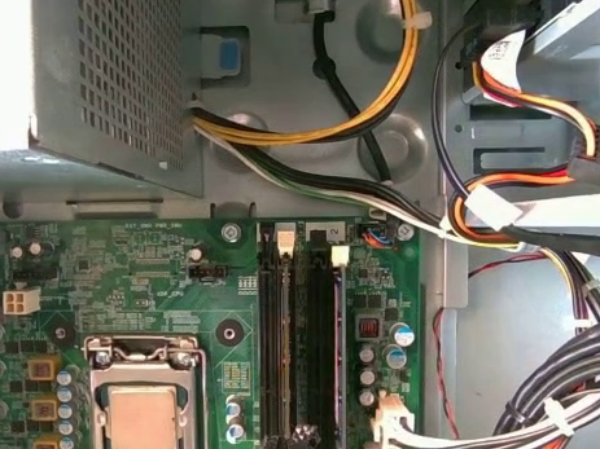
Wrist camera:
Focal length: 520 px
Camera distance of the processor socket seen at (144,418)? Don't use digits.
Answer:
two hundred ten millimetres
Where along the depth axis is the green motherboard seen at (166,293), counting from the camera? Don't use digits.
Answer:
two hundred seventeen millimetres
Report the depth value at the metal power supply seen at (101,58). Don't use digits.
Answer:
one hundred six millimetres
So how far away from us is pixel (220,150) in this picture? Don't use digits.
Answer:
two hundred twenty-eight millimetres
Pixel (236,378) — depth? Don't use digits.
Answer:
two hundred seventeen millimetres
